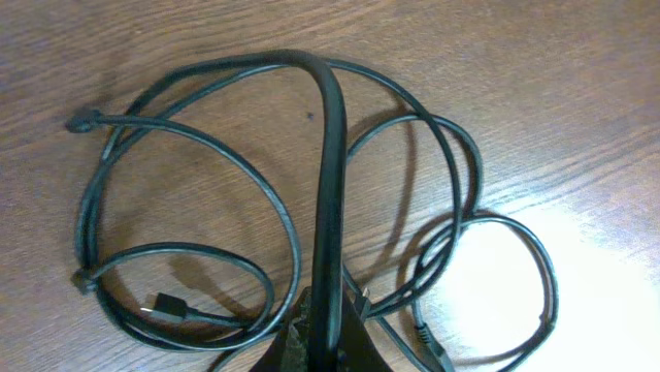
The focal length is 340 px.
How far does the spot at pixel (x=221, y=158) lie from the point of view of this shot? 225mm
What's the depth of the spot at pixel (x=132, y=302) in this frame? 225mm
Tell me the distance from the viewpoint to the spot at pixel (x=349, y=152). 233mm
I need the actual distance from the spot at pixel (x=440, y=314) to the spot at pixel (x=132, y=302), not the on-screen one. 223mm
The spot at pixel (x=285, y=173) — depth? 232mm
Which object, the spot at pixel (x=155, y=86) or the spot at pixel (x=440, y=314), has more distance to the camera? the spot at pixel (x=440, y=314)
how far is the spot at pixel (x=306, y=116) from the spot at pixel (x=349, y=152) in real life 38mm
